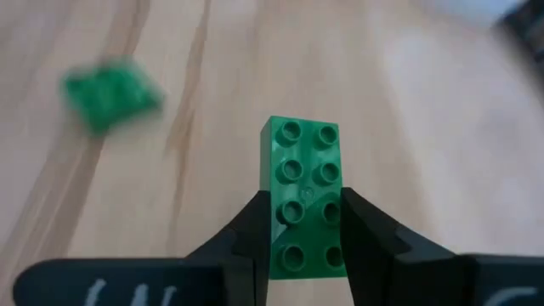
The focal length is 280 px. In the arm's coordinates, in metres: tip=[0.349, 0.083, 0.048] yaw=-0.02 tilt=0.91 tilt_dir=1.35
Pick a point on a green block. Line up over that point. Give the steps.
Green block: at (306, 195)
Going straight down, the gripper lands at: (300, 202)
Gap right in the picture ≈ -0.002 m
Gap up in the picture ≈ -0.001 m
Picture right, in the arm's axes = (cos(yaw), sin(yaw)) = (cos(-0.02), sin(-0.02)) = (1.000, -0.020)
Picture up, in the arm's axes = (-sin(yaw), cos(yaw)) = (0.020, 1.000)
Move = gap right * picture right + gap up * picture up = -0.002 * (1.000, -0.020) + (-0.001) * (0.020, 1.000) = (-0.002, -0.001) m
New position = tip + move = (0.349, 0.083) + (-0.002, -0.001) = (0.347, 0.082) m
Length of the move = sqrt((-0.002)^2 + (-0.001)^2) = 0.002 m
Lined up before moving (within 0.02 m)? 0.002 < 0.02, so yes
